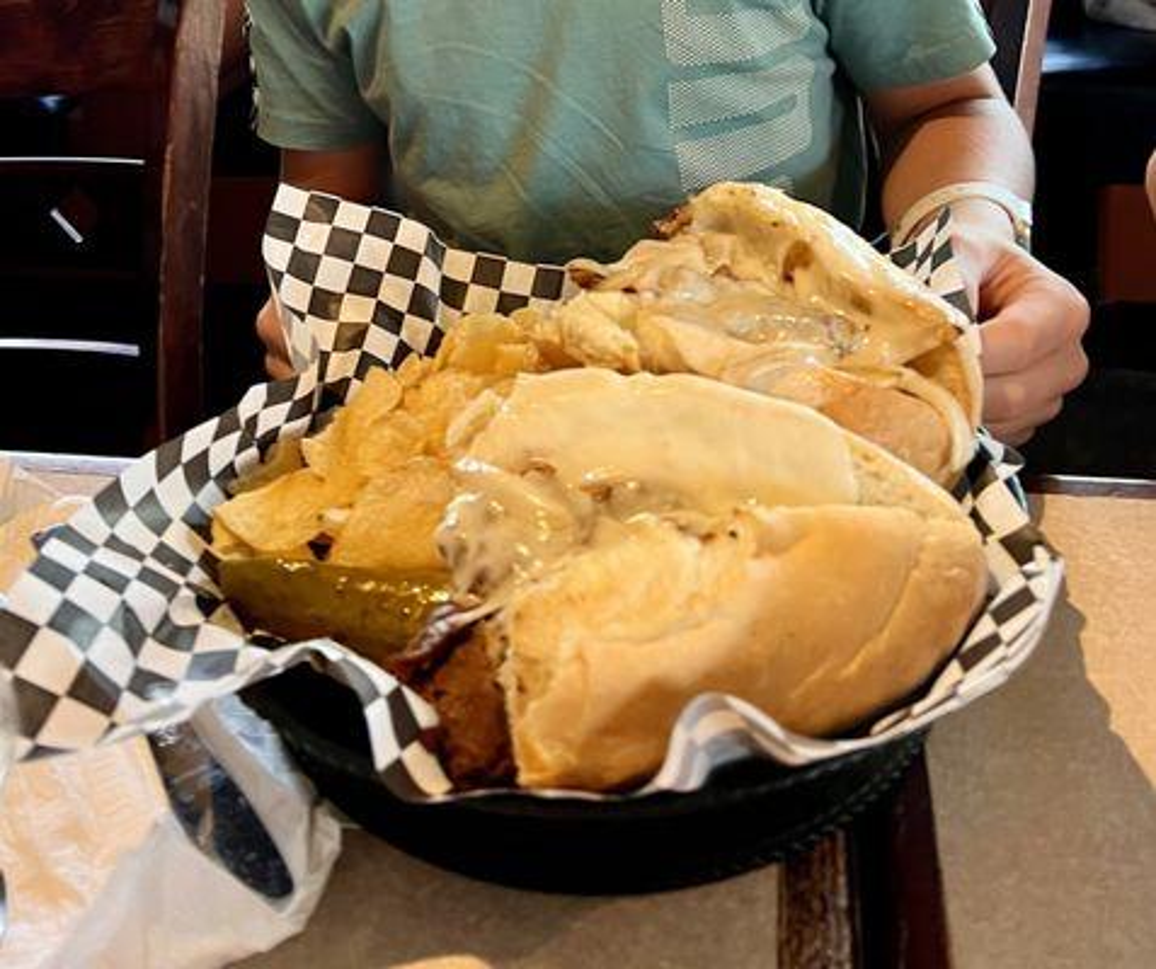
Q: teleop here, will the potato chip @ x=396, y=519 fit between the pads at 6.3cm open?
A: Yep.
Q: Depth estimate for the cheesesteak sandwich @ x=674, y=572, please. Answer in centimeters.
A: 62cm.
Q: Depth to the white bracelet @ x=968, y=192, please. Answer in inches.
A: 36in.
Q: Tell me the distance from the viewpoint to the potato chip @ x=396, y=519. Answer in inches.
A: 28in.
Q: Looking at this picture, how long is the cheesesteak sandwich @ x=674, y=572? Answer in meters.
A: 0.19m.
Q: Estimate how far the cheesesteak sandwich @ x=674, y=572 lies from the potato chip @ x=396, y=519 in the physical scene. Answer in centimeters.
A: 13cm.
